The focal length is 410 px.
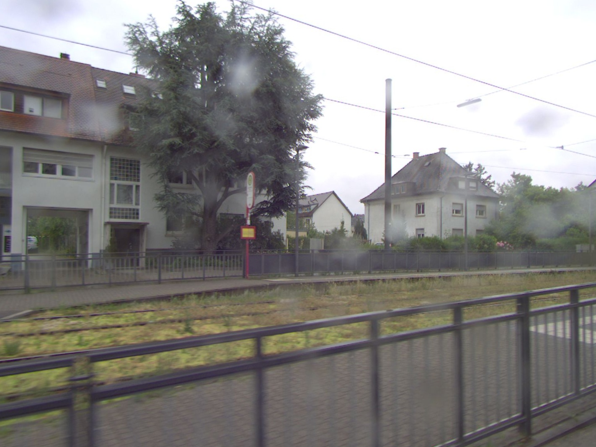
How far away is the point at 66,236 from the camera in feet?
120

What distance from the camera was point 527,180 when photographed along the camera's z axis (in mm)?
49514

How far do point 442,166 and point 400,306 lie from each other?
145 feet

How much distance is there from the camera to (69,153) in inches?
836

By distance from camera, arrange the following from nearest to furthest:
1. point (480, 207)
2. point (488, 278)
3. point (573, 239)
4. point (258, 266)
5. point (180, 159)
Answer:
point (258, 266), point (488, 278), point (180, 159), point (573, 239), point (480, 207)

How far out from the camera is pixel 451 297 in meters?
10.9

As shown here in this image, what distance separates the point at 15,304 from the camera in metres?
8.63

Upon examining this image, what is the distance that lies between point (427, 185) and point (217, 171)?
3350cm

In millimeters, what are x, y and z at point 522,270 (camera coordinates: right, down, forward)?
(9809, 1971, 18533)

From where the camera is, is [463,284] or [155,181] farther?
[155,181]

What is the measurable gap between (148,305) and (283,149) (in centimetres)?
1579

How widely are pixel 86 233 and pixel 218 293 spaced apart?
17.0 metres

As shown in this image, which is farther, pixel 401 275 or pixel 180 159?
pixel 180 159

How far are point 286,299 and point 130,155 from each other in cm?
1656

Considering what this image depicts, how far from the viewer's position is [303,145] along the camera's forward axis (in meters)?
14.8

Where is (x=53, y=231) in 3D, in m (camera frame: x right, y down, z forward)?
(-23.49, 0.73, 38.56)

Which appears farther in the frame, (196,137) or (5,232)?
(5,232)

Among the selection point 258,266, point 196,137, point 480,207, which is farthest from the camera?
point 480,207

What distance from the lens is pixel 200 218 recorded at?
24.8m

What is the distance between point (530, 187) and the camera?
147 feet

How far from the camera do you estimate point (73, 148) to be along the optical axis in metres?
21.1

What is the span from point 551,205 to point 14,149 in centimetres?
4798

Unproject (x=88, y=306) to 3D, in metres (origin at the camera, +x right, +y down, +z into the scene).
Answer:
(-4.60, 1.75, 8.81)
